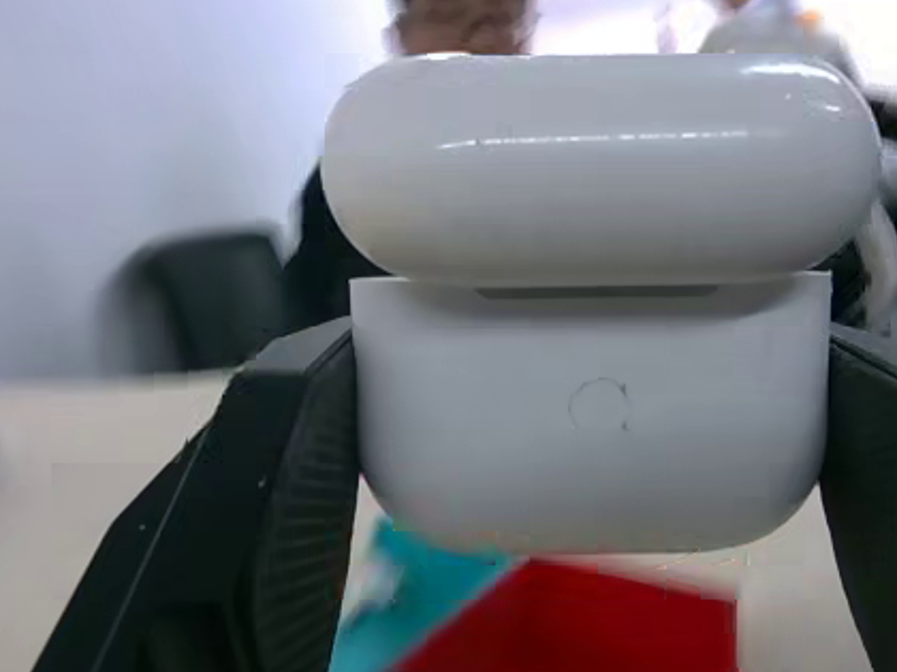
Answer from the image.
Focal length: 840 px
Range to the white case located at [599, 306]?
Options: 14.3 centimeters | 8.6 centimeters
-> 8.6 centimeters
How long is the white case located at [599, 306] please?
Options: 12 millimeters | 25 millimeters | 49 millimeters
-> 49 millimeters
